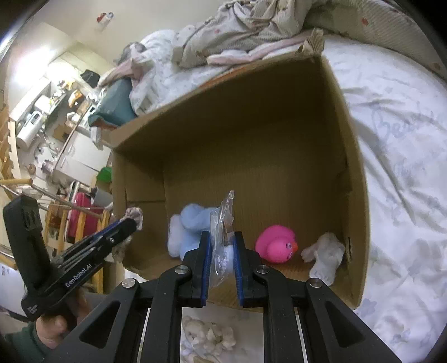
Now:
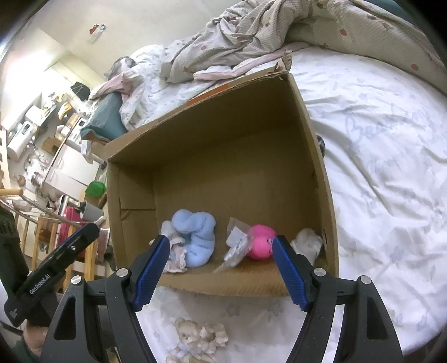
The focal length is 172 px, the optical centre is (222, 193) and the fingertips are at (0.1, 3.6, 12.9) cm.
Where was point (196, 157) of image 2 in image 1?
[210, 145]
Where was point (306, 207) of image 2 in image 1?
[330, 208]
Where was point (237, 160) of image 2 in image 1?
[256, 151]
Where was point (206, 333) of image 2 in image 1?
[213, 336]
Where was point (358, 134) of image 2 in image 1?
[386, 131]
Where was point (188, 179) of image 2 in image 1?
[200, 170]
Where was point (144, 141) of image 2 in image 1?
[152, 128]
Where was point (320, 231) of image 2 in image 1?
[344, 237]
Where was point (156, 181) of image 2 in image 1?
[167, 171]
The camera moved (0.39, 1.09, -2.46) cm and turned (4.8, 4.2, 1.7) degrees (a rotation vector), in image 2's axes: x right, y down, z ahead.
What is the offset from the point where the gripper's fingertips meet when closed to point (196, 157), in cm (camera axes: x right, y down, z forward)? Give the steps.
Match in image 1: (210, 145)
Lens distortion: small
Without the rotation = (210, 145) rotated by (-4.8, -4.2, -1.7) degrees = (196, 160)
Shift in y = 160 - 157 = 3 px, too small to triangulate
Estimated depth ≈ 27.7 cm
Right of the camera ≈ -4.2 cm
Down from the camera ≈ -6.0 cm
From the fingertips = (right, down, depth) - fingertips = (-4.2, -6.0, 27.7) - (0.1, 3.6, 12.9) = (-4.3, -9.6, 14.8) cm
Would the fingertips close on that exact spot? no
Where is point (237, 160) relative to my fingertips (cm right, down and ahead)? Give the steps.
Match in image 1: (256, 151)
Lens distortion: small
Without the rotation = (256, 151) rotated by (-4.8, -4.2, -1.7) degrees = (242, 166)
Shift in y = 166 - 160 = 6 px, too small to triangulate
Estimated depth ≈ 24.4 cm
Right of the camera ≈ 2.3 cm
Down from the camera ≈ -4.7 cm
From the fingertips = (right, down, depth) - fingertips = (2.3, -4.7, 24.4) - (0.1, 3.6, 12.9) = (2.2, -8.3, 11.5) cm
Would the fingertips close on that exact spot? no
